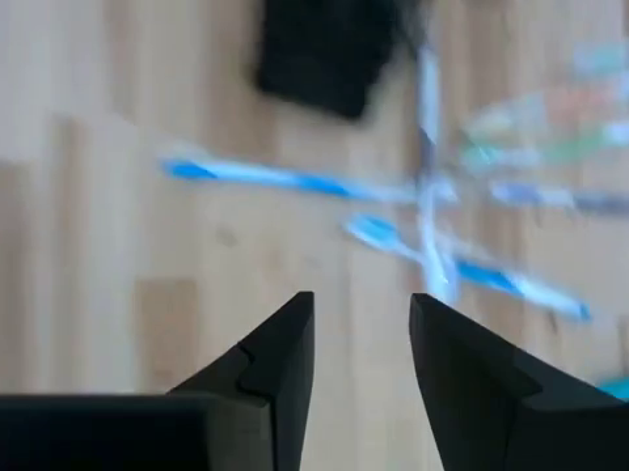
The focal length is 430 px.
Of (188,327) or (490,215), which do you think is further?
(490,215)

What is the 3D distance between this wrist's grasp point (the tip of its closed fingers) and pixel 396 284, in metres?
0.178

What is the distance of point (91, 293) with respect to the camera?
25.8 centimetres

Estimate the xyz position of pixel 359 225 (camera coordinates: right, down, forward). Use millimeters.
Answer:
(30, -6, 280)

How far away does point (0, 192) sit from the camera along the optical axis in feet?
0.835

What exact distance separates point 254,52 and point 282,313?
0.752 feet

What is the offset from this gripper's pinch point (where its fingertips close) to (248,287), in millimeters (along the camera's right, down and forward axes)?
(-54, 14, 161)

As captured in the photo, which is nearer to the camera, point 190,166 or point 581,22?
point 190,166

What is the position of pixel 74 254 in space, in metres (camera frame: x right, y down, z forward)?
(-0.145, 0.011, 0.258)

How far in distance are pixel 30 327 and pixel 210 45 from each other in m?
0.205

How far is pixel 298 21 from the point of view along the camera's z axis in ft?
0.872

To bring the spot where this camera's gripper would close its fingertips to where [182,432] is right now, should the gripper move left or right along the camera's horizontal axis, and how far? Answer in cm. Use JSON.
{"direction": "left", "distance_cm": 2.4}

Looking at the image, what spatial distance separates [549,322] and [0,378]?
13.86 inches

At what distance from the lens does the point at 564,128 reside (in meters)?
0.301

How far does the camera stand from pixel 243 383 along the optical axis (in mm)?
61

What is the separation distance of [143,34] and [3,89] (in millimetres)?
89

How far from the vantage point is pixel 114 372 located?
0.258 m

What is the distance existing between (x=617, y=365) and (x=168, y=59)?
0.373 metres

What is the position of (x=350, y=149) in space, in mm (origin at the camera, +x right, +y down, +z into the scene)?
(24, -57, 282)

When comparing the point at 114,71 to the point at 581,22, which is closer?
the point at 114,71

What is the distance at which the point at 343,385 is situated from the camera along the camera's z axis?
27.4 centimetres

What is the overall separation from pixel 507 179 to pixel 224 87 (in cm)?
20.1

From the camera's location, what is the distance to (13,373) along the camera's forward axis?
25.1cm

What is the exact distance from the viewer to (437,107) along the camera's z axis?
29.1cm

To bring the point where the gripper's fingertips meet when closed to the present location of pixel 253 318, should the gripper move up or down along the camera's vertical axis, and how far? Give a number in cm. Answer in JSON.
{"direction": "down", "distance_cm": 3.3}
